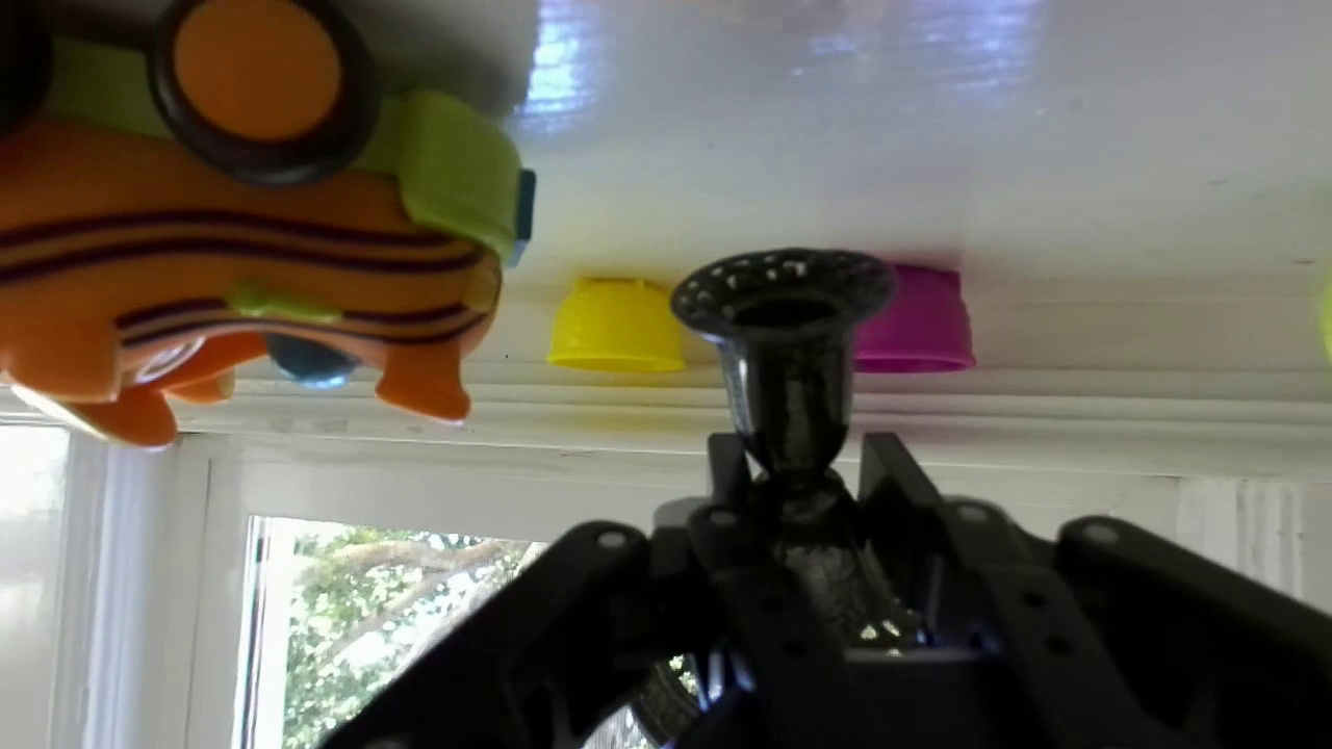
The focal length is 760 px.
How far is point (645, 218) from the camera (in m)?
0.235
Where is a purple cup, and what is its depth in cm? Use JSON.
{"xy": [913, 341], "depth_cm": 27.7}
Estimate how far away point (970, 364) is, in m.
0.282
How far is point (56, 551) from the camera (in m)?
0.459
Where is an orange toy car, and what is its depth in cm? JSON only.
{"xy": [256, 209], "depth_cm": 12.3}
